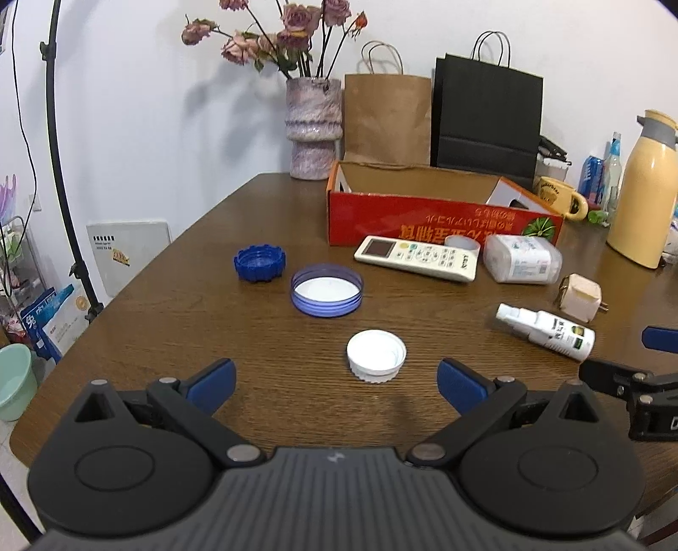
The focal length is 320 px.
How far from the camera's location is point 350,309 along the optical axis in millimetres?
273

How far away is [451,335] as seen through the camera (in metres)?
0.25

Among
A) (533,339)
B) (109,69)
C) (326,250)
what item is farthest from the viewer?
(109,69)

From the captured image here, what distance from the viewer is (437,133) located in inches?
24.83

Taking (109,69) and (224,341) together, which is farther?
(109,69)

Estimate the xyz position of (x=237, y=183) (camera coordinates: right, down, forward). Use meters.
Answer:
(-0.280, -0.278, 0.828)

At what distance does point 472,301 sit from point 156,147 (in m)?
0.94

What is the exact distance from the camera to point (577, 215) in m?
0.55

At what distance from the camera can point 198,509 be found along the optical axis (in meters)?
0.04

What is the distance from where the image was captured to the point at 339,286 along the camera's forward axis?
0.984 feet

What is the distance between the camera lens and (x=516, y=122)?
22.38 inches

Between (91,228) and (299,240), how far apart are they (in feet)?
3.41

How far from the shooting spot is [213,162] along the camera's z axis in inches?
31.37

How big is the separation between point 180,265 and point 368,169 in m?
0.37

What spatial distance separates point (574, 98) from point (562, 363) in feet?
2.76

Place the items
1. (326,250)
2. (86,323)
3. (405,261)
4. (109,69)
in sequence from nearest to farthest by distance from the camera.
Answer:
1. (405,261)
2. (326,250)
3. (109,69)
4. (86,323)

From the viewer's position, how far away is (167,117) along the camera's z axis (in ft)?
2.39

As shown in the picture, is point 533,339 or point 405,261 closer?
point 533,339

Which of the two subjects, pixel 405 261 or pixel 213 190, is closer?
pixel 405 261

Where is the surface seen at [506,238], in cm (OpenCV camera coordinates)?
(19.8, -5.2, 33.2)

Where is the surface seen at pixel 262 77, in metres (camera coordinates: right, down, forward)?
(-0.190, -0.525, 0.669)

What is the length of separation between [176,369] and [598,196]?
1049 mm

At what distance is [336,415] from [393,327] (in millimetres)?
100
